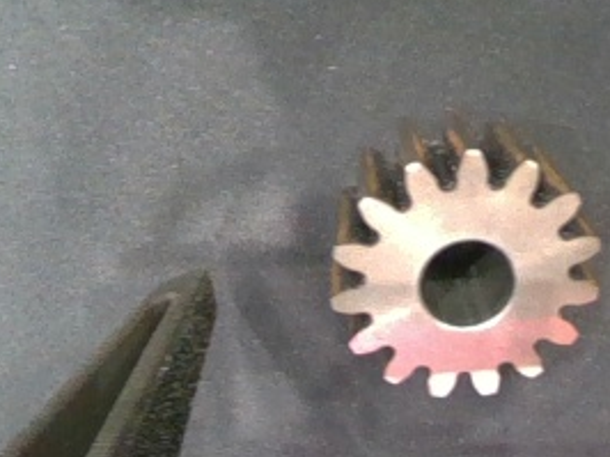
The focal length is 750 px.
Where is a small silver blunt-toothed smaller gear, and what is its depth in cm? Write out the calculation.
Location: (455, 217)
Edge pixels: (333, 258), (590, 258)
Size in the image = 590 - 333 = 257 px
Real size ≈ 4.0 cm
Depth = focal length × real size / size in the image = 750 × 4.0 / 257 = 11.7 cm
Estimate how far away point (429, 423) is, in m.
0.161
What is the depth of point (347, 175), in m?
0.131
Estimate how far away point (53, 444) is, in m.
0.086
